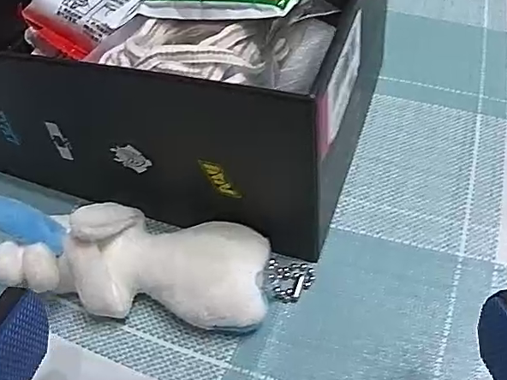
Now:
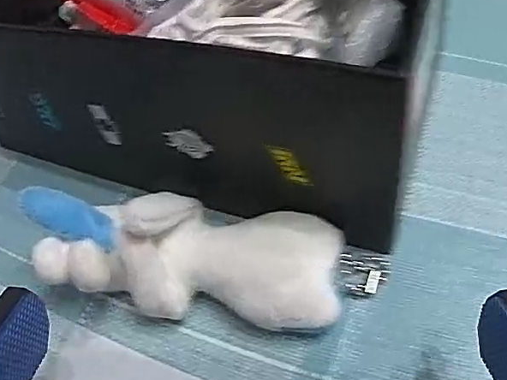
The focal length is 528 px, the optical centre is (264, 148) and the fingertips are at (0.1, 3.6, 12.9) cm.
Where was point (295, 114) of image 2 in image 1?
[225, 133]
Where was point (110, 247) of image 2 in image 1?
[61, 252]
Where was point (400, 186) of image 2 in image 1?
[323, 200]
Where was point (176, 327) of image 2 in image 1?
[119, 325]
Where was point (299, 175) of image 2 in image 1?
[228, 188]
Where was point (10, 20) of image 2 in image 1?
out of view
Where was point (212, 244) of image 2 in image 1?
[153, 251]
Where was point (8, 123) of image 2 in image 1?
out of view
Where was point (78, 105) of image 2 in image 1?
[36, 123]
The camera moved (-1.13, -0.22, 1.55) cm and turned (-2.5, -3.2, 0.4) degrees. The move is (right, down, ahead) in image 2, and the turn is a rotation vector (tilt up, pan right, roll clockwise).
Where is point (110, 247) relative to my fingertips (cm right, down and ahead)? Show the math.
Match in image 1: (61, 252)
Lens distortion: too large to triangulate
Depth ~ 14.8 cm
Right of the camera ~ -4.5 cm
Down from the camera ~ 2.9 cm
Offset = (right, down, depth) - fingertips = (-4.5, 2.9, 14.8) - (0.1, 3.6, 12.9) = (-4.6, -0.7, 1.9) cm
If I closed now, would that point be between the fingertips? no
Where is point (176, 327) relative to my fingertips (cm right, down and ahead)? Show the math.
Match in image 1: (119, 325)
Lens distortion: too large to triangulate
Depth ~ 15.4 cm
Right of the camera ~ -2.7 cm
Down from the camera ~ 5.5 cm
Offset = (right, down, depth) - fingertips = (-2.7, 5.5, 15.4) - (0.1, 3.6, 12.9) = (-2.8, 1.9, 2.5) cm
If I closed now, would that point be between the fingertips? no
